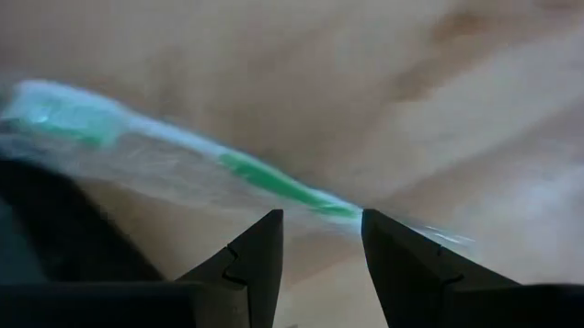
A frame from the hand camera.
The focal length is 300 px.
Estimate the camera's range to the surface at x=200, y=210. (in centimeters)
The camera is separated from the surface at x=200, y=210 by 12.5 centimeters.

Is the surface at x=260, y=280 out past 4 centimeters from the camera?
Yes

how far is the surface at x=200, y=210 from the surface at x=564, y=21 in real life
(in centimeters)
From the surface at x=564, y=21 to the surface at x=200, y=210 it is 15.8 centimeters.

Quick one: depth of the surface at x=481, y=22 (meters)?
From where the picture was taken, the surface at x=481, y=22 is about 0.107 meters away.

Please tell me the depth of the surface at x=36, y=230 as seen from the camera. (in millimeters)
The surface at x=36, y=230 is at a depth of 110 millimeters.

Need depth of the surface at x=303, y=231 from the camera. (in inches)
The estimated depth of the surface at x=303, y=231 from the camera is 5.4 inches.

